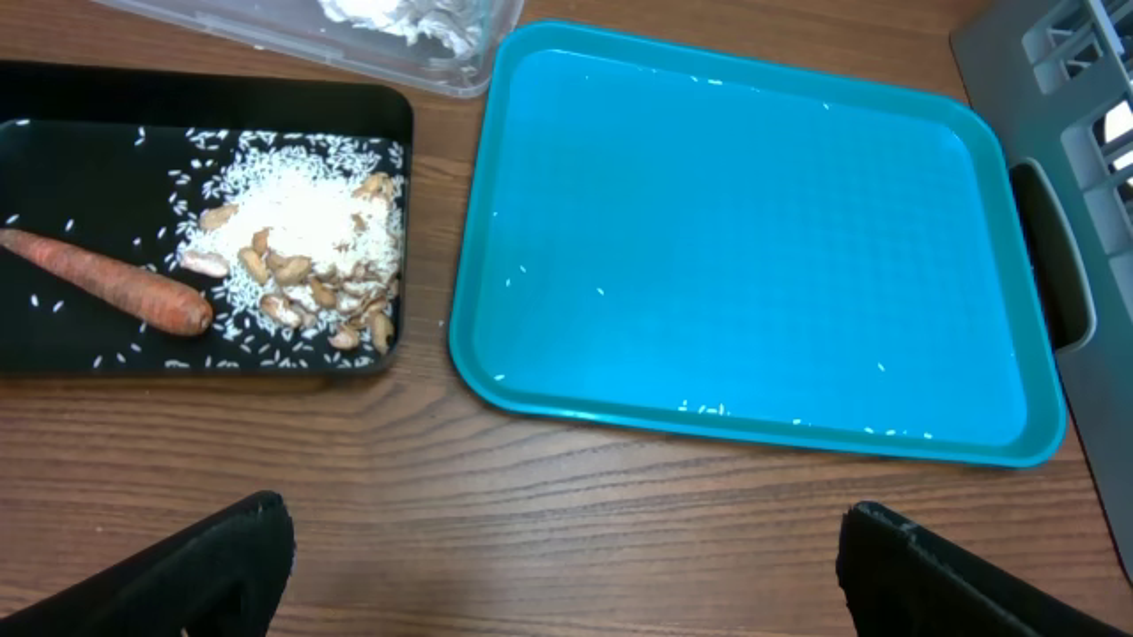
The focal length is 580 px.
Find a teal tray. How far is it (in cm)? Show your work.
Pixel: (744, 230)
Endpoints: (469, 206), (1034, 291)
Span in pixels = sqrt((1034 - 469)^2 + (291 - 206)^2) = 571 px
Real span ≈ 41.4 cm
Distance from the camera = focal length * real span / span in pixels = 580 * 41.4 / 571 = 42.1 cm
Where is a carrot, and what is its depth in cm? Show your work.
Pixel: (107, 282)
Endpoints: (97, 298), (112, 258)
Span in pixels = sqrt((112 - 97)^2 + (298 - 258)^2) = 43 px
Real span ≈ 2.3 cm
Distance from the camera = focal length * real span / span in pixels = 580 * 2.3 / 43 = 31.0 cm
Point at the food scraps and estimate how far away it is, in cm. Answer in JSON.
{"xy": [312, 248], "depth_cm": 34.0}
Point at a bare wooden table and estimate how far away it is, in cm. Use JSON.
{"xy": [530, 462], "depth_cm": 33.4}
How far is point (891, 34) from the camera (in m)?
0.51
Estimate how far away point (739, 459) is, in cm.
35.5
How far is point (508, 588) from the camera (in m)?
0.31
